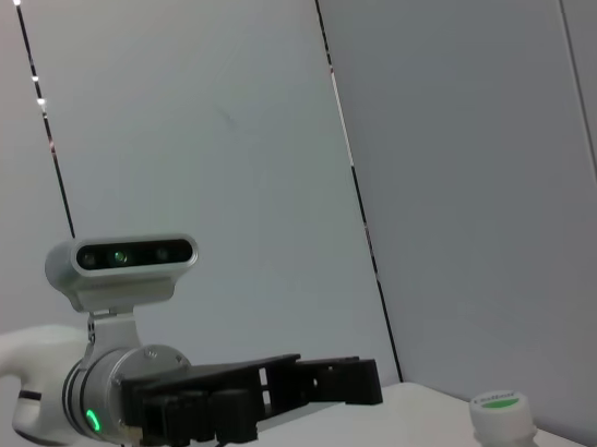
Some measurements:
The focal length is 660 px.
To grasp the bottle cap, the gripper must open about 30 mm.
The range from the camera to the bottle cap is 352 mm.
